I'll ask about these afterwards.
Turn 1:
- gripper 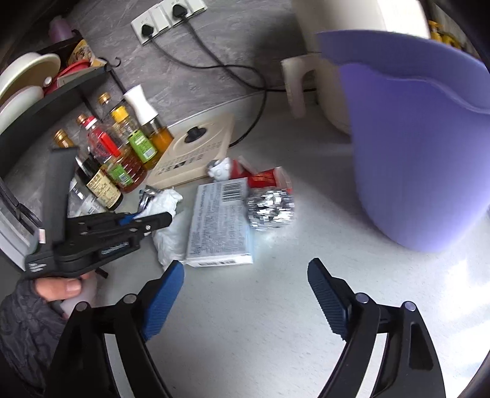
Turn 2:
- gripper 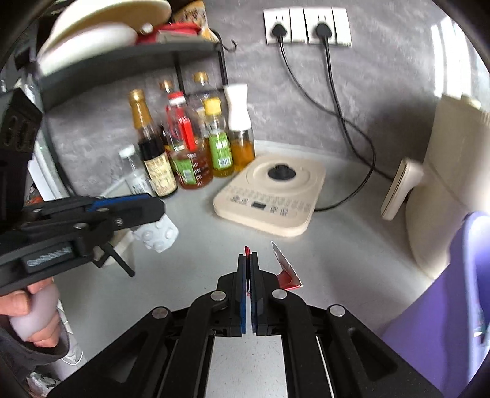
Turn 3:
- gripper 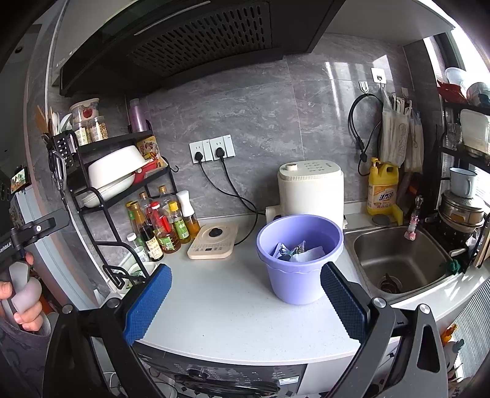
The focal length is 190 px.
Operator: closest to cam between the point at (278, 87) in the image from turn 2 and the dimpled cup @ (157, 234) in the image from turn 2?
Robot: The dimpled cup @ (157, 234) in the image from turn 2.
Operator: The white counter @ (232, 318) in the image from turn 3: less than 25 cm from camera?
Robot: Nope.
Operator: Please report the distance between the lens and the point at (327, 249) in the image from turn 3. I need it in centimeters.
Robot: 42.9 cm.
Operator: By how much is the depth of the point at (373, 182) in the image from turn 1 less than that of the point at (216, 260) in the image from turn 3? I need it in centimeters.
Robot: 51.1 cm.
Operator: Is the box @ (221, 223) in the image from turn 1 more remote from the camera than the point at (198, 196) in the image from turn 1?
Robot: Nope.
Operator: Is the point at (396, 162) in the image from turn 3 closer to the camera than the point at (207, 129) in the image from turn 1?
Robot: Nope.
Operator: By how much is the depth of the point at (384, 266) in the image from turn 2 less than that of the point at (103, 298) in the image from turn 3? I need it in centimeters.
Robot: 35.4 cm.
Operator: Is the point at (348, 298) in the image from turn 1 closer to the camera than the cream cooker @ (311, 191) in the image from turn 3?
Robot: Yep.
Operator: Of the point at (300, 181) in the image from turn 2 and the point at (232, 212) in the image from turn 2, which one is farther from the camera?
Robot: The point at (300, 181) in the image from turn 2.
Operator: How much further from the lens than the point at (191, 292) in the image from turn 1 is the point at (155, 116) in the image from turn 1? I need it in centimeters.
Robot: 20.4 cm.
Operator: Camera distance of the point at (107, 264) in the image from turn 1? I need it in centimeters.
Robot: 26.4 cm.
